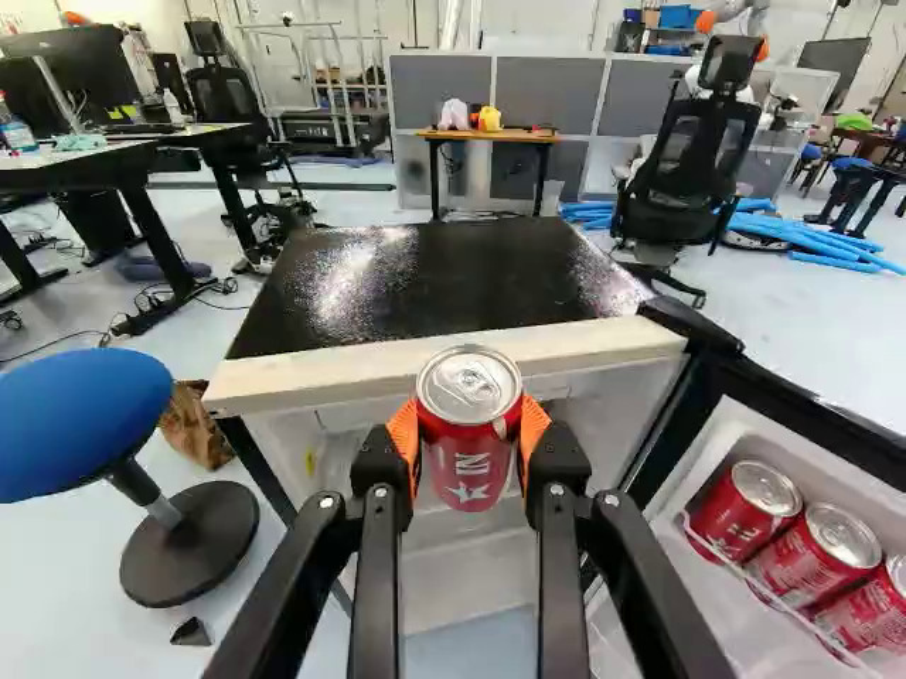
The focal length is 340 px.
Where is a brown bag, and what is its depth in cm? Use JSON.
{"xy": [196, 426], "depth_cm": 104.2}
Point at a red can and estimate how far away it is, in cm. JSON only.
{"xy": [470, 451], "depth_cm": 16.4}
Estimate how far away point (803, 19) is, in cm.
448.4
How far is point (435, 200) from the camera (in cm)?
282.2
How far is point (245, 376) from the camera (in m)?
0.27
